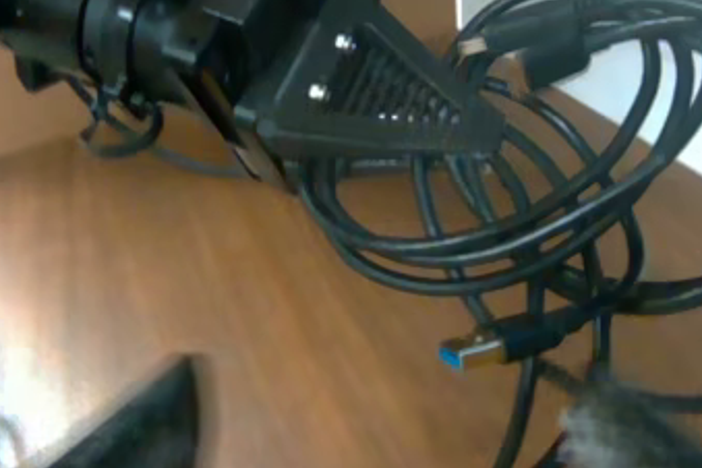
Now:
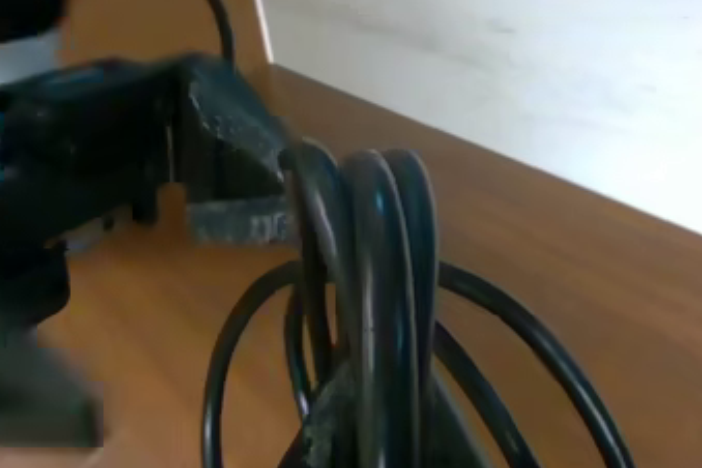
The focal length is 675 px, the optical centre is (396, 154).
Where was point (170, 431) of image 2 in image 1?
[294, 370]
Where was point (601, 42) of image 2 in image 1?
out of view
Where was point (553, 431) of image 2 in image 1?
out of view
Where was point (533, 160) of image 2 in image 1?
out of view
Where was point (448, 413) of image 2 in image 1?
on the gripper
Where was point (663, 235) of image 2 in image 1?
out of view
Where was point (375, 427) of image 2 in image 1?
on the gripper
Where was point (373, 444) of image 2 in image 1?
on the gripper
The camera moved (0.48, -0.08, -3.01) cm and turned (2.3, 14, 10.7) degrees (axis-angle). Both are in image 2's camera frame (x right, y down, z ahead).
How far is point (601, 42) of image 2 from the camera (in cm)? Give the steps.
Same point in image 1: out of view, so can't triangulate
Estimated depth ≈ 67.9 cm
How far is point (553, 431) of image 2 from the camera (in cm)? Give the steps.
Same point in image 1: out of view, so can't triangulate
Estimated depth ≈ 52.0 cm
